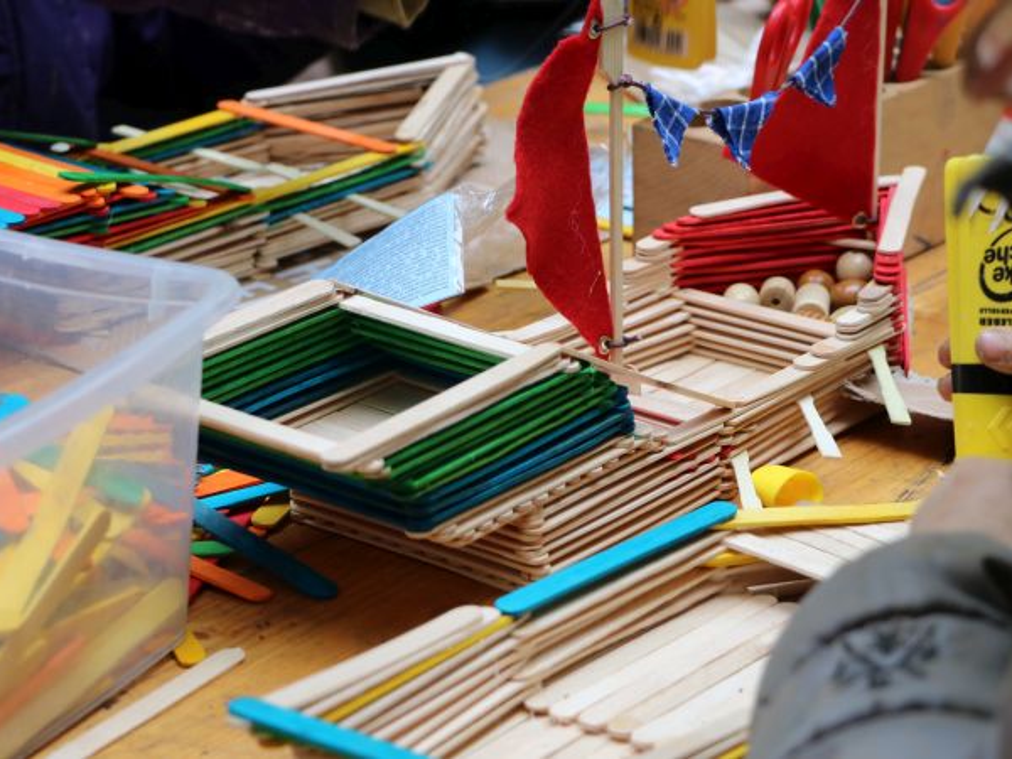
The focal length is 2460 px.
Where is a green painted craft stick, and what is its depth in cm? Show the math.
Location: (150, 179)
Edge pixels: (58, 174), (248, 188)
Span in the image = √((248 − 58)² + (188 − 174)²) = 191 px
Physical span ≈ 10.2 cm
Depth = focal length × physical span / span in the image = 2460 × 10.2 / 191 = 131.4 cm
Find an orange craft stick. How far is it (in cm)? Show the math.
Location: (307, 127)
Edge pixels: (218, 103), (398, 149)
Span in the image = √((398 − 218)² + (149 − 103)²) = 186 px
Physical span ≈ 11.3 cm
Depth = focal length × physical span / span in the image = 2460 × 11.3 / 186 = 149.5 cm
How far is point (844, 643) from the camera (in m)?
0.774
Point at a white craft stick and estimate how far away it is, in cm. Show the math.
Location: (387, 655)
Edge pixels: (274, 704), (496, 609)
Span in the image = √((496 − 274)² + (704 − 609)²) = 241 px
Physical span ≈ 9.0 cm
Depth = focal length × physical span / span in the image = 2460 × 9.0 / 241 = 91.9 cm
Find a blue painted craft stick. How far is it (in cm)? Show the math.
Location: (614, 560)
Edge pixels: (500, 611), (736, 506)
Span in the image = √((736 − 500)² + (611 − 506)²) = 258 px
Physical span ≈ 10.5 cm
Depth = focal length × physical span / span in the image = 2460 × 10.5 / 258 = 100.1 cm
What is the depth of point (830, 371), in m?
1.204
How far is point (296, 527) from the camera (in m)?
1.143
